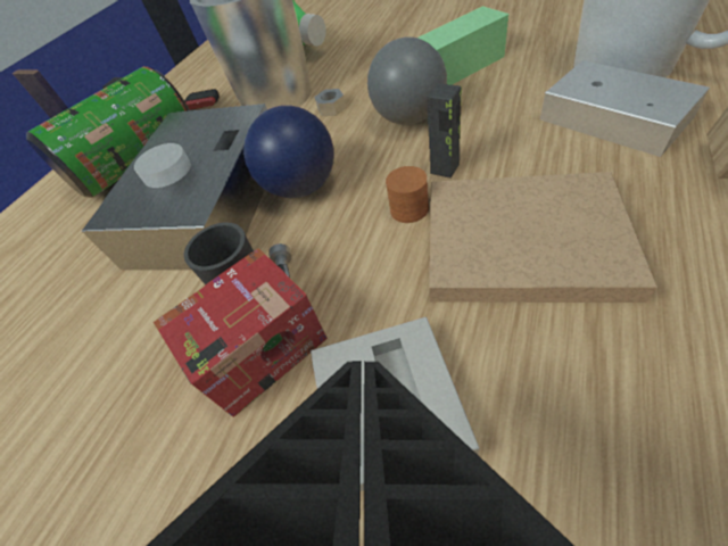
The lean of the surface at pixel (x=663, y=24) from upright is 4°.
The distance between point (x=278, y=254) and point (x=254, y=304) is 7.3 cm.
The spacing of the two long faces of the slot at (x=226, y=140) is 1.4 cm.
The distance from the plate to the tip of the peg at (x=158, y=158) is 1.2 cm.
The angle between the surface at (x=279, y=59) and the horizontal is 87°.
